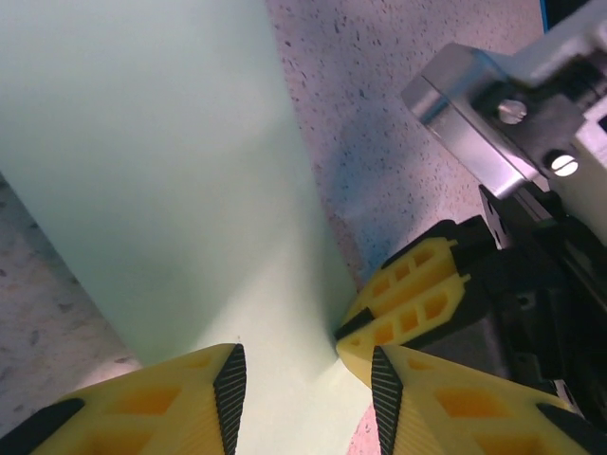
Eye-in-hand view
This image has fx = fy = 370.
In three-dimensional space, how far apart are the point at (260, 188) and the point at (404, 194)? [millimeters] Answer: 102 millimeters
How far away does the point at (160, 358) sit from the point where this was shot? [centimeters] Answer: 11.0 centimeters
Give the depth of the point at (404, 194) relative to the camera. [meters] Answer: 0.208 meters
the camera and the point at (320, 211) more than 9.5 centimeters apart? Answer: yes
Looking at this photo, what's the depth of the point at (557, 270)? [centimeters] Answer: 10.8 centimeters
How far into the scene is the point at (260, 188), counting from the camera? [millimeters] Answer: 137 millimeters
